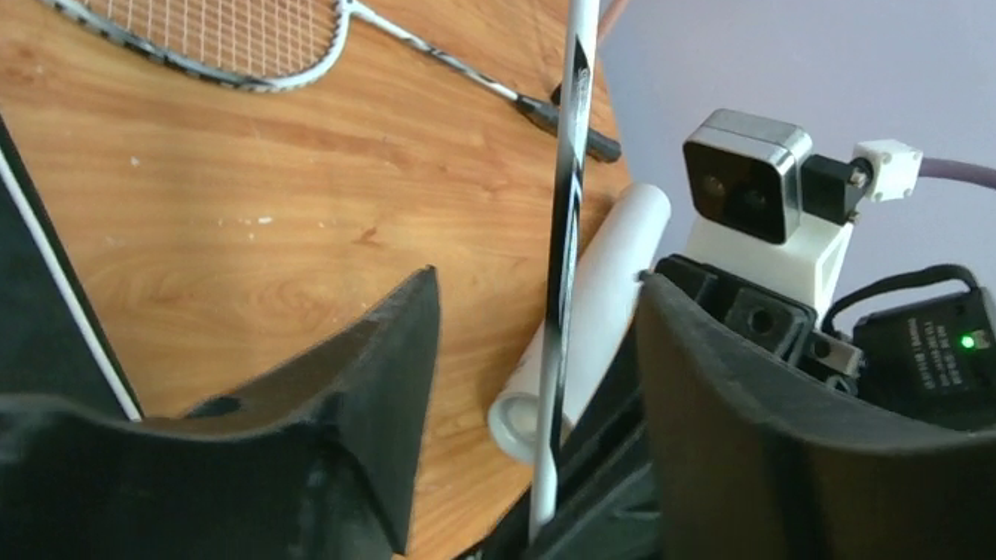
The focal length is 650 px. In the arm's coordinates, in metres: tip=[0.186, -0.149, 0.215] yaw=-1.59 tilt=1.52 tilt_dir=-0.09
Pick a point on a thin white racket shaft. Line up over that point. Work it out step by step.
Thin white racket shaft: at (581, 18)
Spot straight below the gripper: (123, 409)
Gap right in the image ≈ -0.025 m (measured parallel to the ground, though from here the point appears right of the landing spot)
Gap up in the image ≈ 0.049 m
Image right, in the arm's axes = (cos(yaw), sin(yaw)) = (cos(-1.59), sin(-1.59)) = (-0.019, -1.000)
Image up, in the arm's axes = (-sin(yaw), cos(yaw)) = (1.000, -0.019)
Move = gap right · image right + gap up · image up = -0.025 · (-0.019, -1.000) + 0.049 · (1.000, -0.019) = (0.049, 0.024) m
New position = tip + move = (0.186, -0.149) + (0.049, 0.024) = (0.235, -0.125) m
Length of the move = √(0.049² + 0.024²) = 0.055 m
Lined up before moving (within 0.02 m)? 0.055 ≥ 0.02, so no
